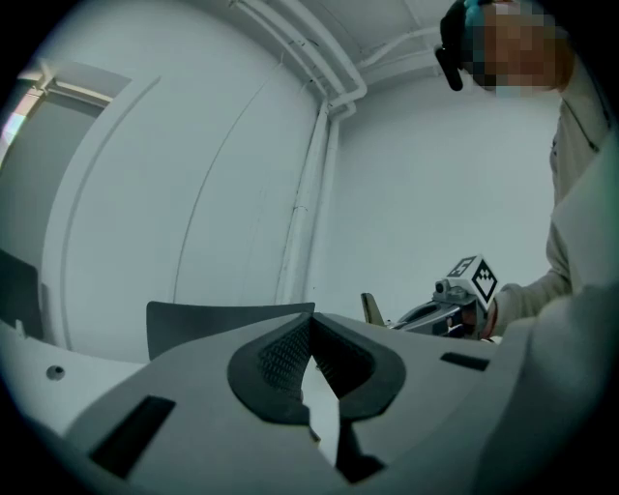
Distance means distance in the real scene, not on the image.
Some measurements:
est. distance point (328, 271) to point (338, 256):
13 cm
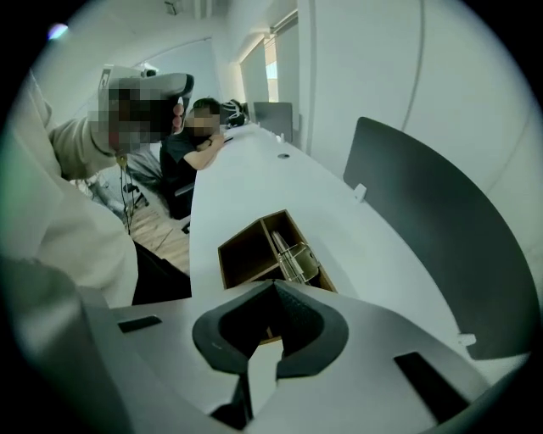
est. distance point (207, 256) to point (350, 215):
45 cm
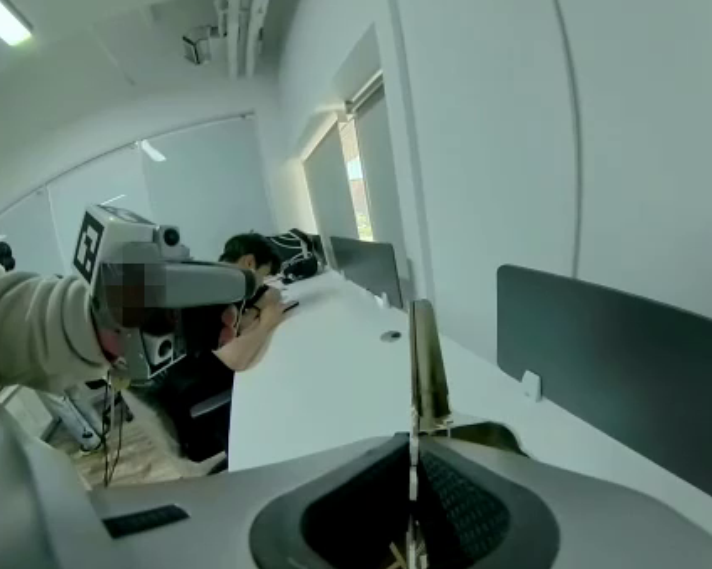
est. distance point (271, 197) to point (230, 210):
44 cm
